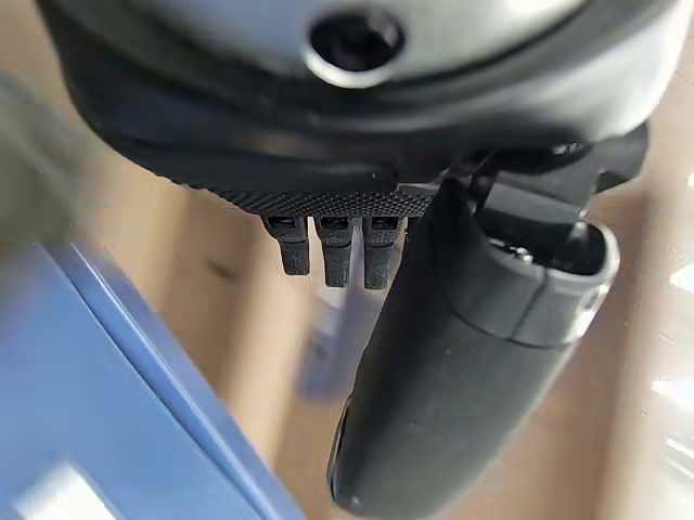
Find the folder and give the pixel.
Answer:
(98, 412)

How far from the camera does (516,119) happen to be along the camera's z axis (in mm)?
45

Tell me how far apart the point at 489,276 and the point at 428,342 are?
0.02 meters

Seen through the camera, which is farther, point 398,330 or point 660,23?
point 398,330

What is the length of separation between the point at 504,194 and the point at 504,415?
42mm

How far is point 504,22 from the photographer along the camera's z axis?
0.122ft

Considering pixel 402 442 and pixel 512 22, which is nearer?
pixel 512 22

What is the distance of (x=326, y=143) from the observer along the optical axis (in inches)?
1.98

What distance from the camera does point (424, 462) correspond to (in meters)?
0.07

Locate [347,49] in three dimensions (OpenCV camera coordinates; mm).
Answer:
(-2, -29, 42)

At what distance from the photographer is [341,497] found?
0.09 m

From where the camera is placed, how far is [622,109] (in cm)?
4.4

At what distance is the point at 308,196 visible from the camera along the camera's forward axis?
0.09 m

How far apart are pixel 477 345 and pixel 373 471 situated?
4.4cm

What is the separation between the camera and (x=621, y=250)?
234mm

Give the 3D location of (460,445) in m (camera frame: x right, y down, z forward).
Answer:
(0.020, 0.036, 0.068)

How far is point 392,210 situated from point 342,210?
0.049ft

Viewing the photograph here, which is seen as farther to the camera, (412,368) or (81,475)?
(81,475)
